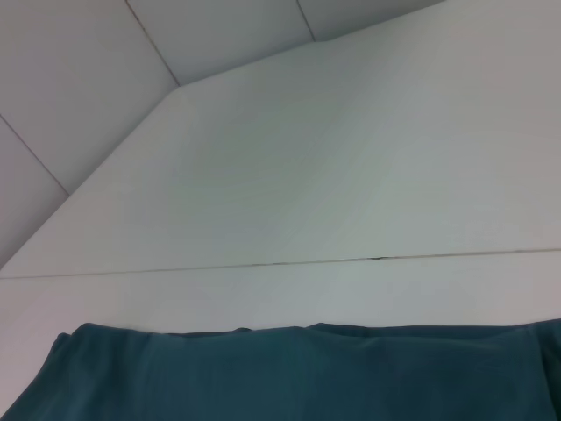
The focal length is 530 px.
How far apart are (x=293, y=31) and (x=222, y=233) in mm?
547

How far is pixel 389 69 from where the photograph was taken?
76.3 centimetres

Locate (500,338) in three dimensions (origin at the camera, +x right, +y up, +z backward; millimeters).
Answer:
(131, -77, -326)

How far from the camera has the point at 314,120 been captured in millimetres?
753

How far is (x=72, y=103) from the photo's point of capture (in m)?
1.070

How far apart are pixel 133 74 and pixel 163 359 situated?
33.16 inches

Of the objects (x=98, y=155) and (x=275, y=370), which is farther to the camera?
(x=98, y=155)

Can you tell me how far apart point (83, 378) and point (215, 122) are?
537 millimetres

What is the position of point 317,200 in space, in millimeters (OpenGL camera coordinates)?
(36, 13, -588)

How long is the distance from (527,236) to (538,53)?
0.964ft

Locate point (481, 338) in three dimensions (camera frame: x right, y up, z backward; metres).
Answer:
(0.126, -0.081, -0.343)

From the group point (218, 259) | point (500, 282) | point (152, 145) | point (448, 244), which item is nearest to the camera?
point (500, 282)

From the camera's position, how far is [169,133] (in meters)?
1.026

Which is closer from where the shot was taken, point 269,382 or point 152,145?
point 269,382

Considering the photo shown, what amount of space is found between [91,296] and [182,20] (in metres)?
0.682

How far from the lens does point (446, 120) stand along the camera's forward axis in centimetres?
58.7

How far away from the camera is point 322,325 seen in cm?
43.3

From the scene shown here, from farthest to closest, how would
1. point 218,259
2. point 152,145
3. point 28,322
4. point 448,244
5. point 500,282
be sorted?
point 152,145 > point 28,322 > point 218,259 > point 448,244 > point 500,282

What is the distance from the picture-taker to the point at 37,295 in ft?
2.492

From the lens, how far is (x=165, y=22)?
1.152m

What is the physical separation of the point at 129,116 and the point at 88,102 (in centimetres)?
9.8

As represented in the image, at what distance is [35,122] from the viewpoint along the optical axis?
1.010 m
